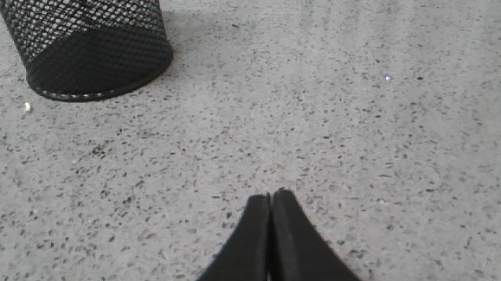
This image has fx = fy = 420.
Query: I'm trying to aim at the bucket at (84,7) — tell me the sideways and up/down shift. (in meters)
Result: Left 0.091 meters / up 0.044 meters.
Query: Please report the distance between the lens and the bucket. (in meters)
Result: 0.208 meters.
